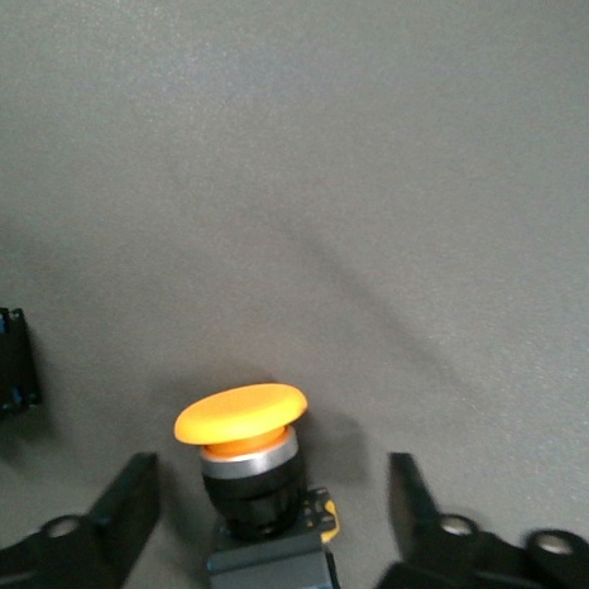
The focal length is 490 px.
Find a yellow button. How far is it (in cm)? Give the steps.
Pixel: (248, 411)
Endpoints: (174, 428), (305, 400)
Apparent span = sqrt((305 - 174)^2 + (428 - 400)^2) = 134 px
True span ≈ 3.8 cm
Depth = focal length * true span / apparent span = 490 * 3.8 / 134 = 13.9 cm
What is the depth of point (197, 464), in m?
0.16
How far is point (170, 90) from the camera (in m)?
0.16
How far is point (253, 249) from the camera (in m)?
0.17
